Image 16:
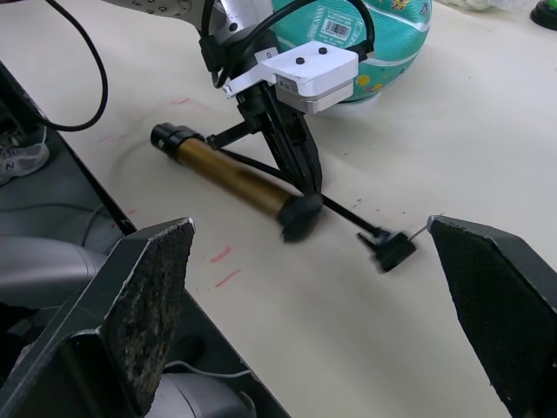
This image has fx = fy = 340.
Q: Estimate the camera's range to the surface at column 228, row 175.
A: approximately 30 cm
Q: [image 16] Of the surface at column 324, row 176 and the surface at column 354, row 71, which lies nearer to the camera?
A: the surface at column 354, row 71
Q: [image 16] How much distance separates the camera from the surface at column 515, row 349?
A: approximately 7 cm
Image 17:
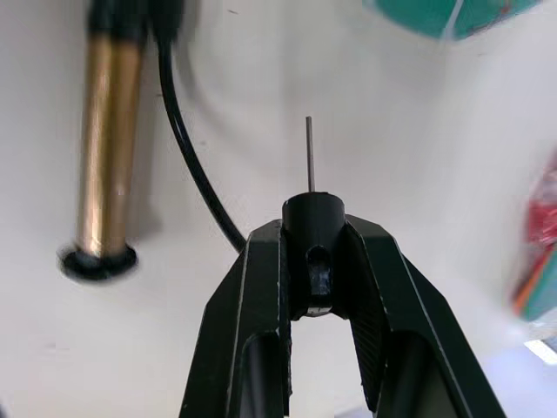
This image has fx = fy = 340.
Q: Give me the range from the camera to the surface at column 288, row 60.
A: approximately 23 cm
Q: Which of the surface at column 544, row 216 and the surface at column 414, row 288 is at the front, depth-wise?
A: the surface at column 414, row 288
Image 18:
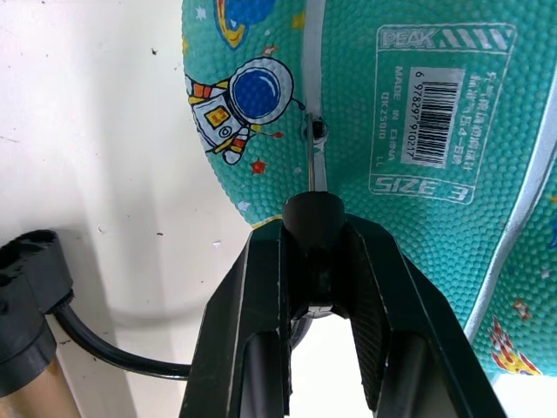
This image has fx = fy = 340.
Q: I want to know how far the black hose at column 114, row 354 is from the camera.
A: approximately 16 cm
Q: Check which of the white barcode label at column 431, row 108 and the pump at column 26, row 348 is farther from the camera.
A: the pump
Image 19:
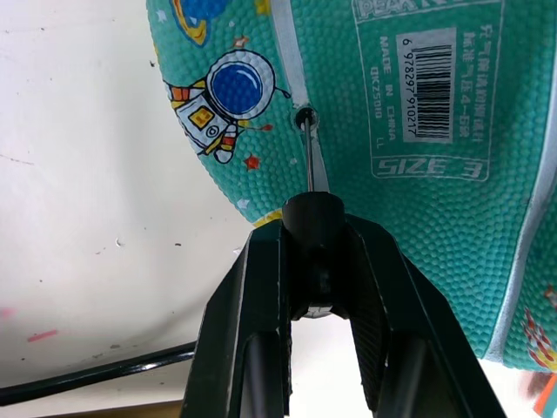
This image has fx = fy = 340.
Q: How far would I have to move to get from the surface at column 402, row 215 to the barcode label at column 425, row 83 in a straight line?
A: approximately 4 cm
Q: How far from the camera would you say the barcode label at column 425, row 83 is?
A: approximately 9 cm
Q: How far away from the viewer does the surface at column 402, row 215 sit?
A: approximately 11 cm
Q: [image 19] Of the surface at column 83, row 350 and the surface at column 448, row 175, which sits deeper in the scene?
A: the surface at column 83, row 350
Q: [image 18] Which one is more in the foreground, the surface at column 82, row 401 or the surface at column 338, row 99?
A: the surface at column 338, row 99
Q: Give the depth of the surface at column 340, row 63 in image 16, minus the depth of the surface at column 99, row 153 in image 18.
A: 9 cm
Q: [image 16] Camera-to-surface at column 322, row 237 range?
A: approximately 28 cm
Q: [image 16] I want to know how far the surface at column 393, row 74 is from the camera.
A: approximately 33 cm
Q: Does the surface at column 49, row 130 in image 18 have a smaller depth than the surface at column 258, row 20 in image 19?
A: nope
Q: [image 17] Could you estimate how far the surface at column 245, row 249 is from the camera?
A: approximately 8 cm
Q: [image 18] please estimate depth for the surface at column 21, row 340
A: approximately 12 cm
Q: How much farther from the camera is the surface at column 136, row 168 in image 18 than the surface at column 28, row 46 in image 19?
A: 3 cm
